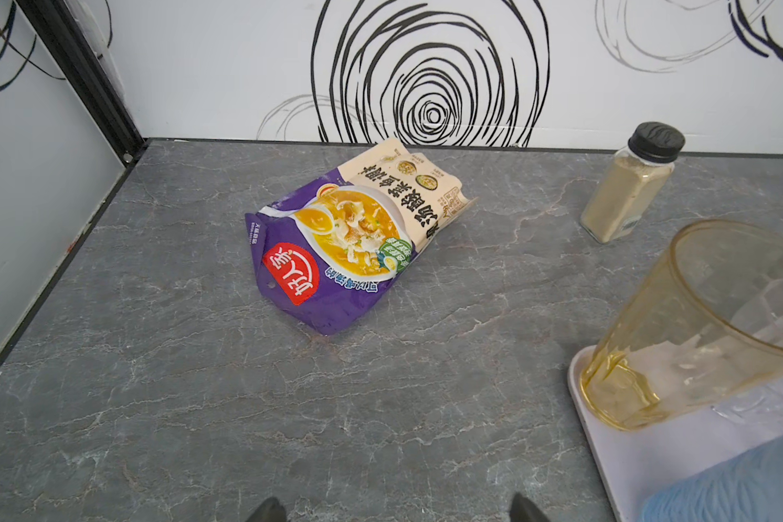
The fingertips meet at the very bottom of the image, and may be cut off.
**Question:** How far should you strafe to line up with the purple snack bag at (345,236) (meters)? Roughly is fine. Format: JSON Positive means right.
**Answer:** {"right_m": -0.05}

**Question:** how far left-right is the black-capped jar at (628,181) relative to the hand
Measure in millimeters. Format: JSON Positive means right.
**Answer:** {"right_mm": 224}

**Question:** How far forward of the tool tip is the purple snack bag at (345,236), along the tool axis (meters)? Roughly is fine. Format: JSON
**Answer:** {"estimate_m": 0.30}

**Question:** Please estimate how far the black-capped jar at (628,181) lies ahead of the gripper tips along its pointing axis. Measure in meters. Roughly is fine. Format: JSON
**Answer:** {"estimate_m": 0.29}

